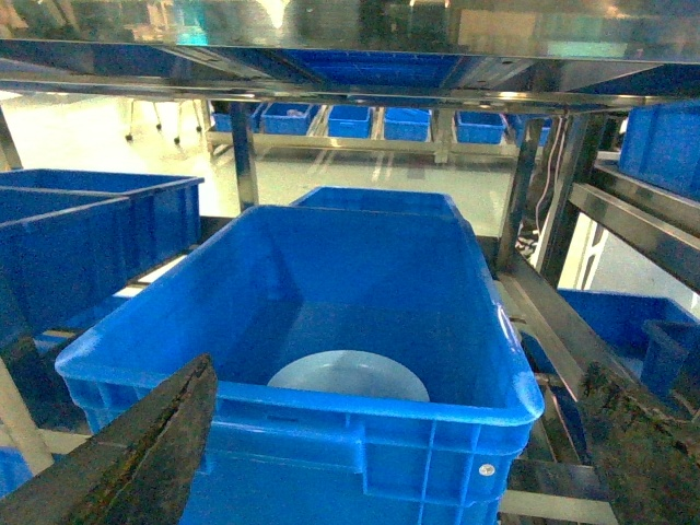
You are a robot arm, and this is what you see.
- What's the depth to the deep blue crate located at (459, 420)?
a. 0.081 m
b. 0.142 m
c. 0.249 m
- c
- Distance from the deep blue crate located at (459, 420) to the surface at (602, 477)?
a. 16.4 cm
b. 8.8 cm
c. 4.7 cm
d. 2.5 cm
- a
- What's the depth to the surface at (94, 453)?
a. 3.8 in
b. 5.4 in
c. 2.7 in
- c
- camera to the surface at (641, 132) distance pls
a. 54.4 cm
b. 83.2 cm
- b
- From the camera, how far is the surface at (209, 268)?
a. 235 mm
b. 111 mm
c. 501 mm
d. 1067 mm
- c
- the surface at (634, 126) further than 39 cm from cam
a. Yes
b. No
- a
